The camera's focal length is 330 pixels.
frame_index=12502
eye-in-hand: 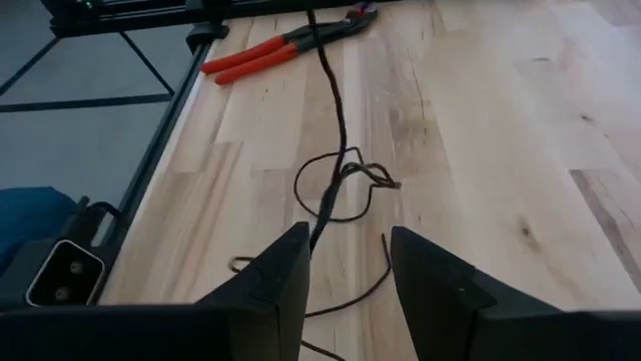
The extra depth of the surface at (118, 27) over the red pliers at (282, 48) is 10.9cm.
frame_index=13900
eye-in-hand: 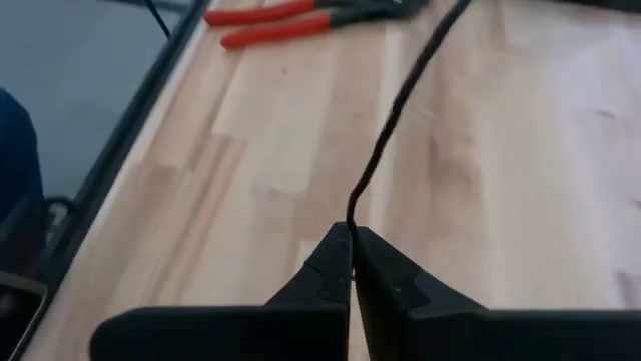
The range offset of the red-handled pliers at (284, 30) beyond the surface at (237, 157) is 6.1cm.
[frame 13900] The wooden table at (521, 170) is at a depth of 26.2cm.
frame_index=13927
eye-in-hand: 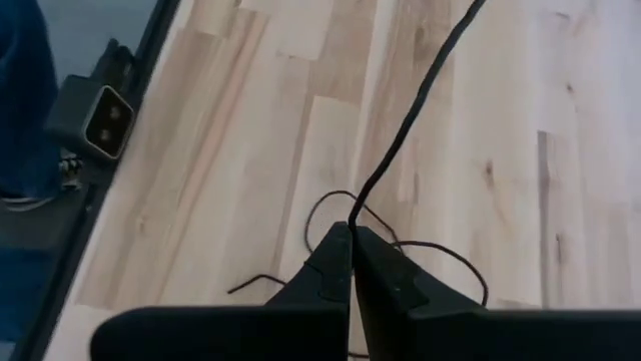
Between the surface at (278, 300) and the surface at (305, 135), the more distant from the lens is the surface at (305, 135).
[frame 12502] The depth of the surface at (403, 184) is 26.7cm.
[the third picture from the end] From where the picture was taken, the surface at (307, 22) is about 45.4cm away.
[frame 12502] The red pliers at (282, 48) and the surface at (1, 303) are 34.7cm apart.
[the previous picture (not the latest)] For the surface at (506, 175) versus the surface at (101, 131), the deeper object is the surface at (101, 131).
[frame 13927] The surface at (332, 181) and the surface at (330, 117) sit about 5.8cm from each other.
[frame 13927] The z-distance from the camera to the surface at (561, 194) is 30.1cm.
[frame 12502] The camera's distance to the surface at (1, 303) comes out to 18.4cm.
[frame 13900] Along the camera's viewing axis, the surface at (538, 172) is 26.2cm out.
